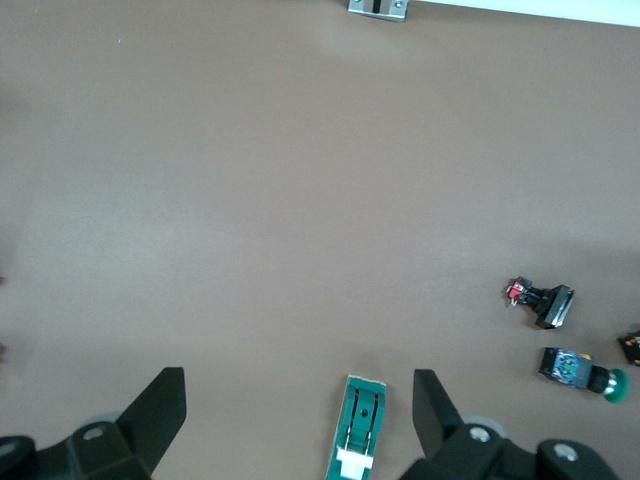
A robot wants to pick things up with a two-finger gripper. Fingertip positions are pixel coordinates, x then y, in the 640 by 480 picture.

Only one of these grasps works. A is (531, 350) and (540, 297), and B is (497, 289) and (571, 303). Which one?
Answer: B

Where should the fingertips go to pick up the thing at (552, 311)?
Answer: [[544, 334], [554, 282]]

